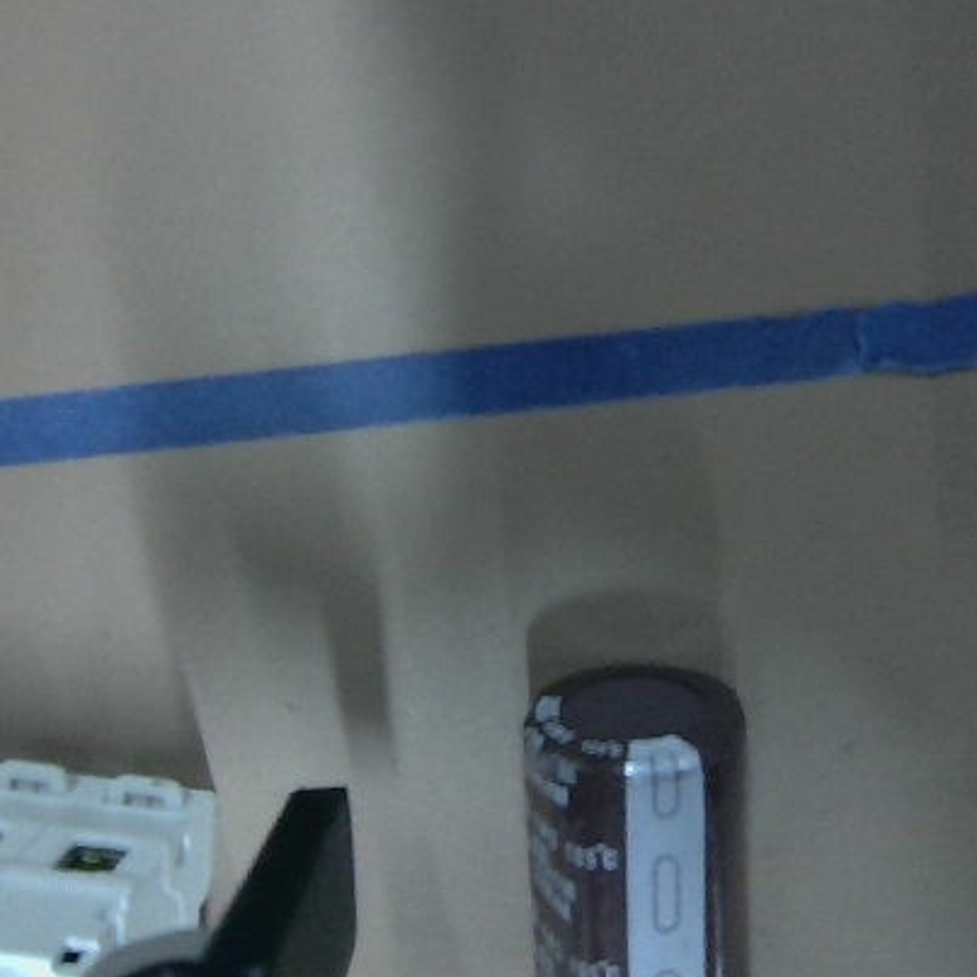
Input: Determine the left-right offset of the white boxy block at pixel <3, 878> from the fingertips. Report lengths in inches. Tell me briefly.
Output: From here, 3.5 inches to the left.
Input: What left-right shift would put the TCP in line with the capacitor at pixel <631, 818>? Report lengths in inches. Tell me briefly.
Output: Estimate: 0.3 inches to the left.
